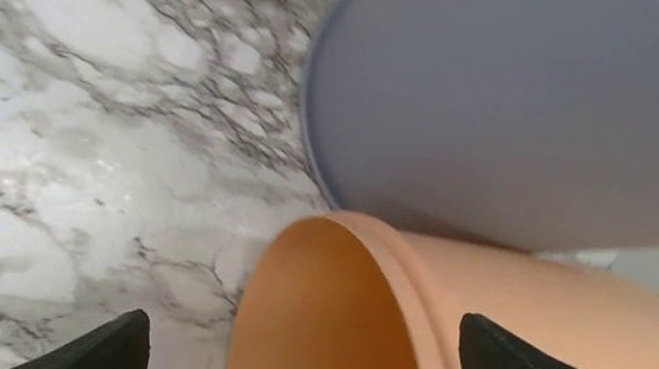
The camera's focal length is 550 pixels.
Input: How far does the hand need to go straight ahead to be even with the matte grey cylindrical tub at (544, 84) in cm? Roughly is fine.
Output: Roughly 13 cm.
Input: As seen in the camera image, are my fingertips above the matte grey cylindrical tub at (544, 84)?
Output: No.
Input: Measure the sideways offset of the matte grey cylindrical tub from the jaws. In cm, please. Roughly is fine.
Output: 10 cm to the right.
